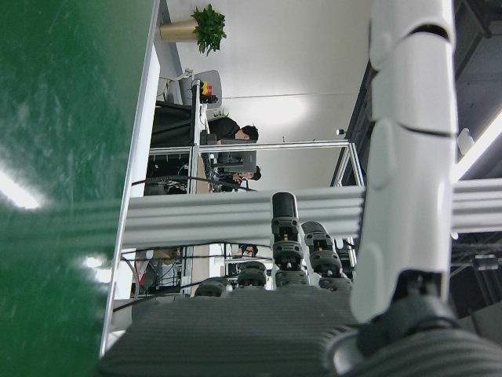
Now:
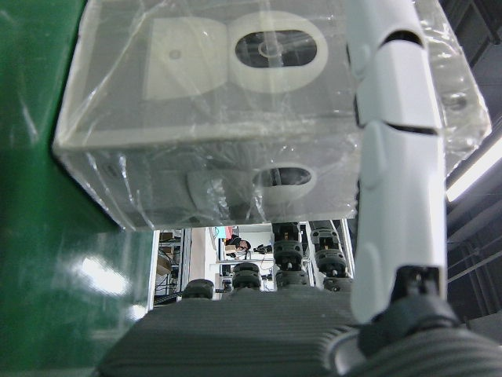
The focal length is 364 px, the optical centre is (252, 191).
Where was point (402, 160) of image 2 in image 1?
moved
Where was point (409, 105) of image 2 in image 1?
moved
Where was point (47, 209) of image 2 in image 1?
out of view
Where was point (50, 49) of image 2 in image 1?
out of view
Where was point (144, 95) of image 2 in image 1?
out of view
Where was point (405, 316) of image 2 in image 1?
on the gripper
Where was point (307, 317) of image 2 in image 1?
on the gripper
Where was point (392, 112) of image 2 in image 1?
moved
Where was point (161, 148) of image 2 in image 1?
out of view
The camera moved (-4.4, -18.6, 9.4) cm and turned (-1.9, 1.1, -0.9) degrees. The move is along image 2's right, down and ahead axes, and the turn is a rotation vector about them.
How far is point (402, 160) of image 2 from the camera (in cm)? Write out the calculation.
Same point in image 1: it moved, so can't triangulate
Depth ≈ 7.7 cm
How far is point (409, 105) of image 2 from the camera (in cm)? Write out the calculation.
Same point in image 1: it moved, so can't triangulate
Depth ≈ 7.9 cm
